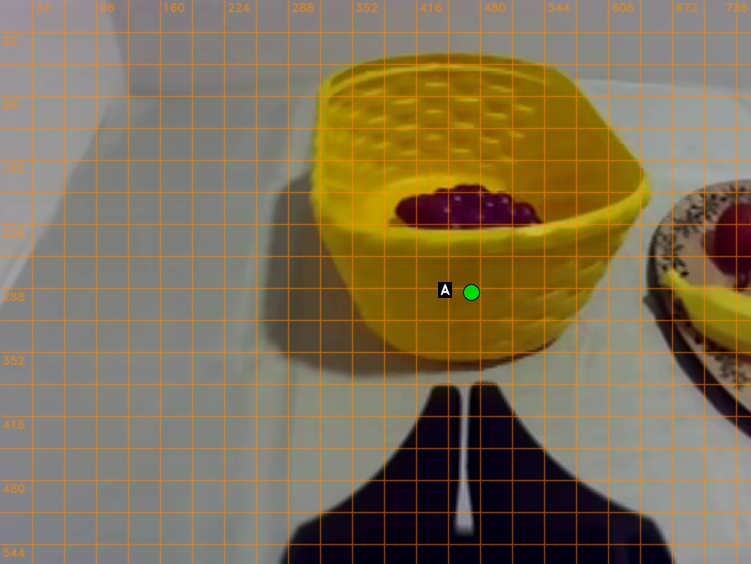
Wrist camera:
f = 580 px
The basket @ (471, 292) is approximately 6.9 inches in width.
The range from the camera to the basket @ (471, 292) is 11.9 inches.
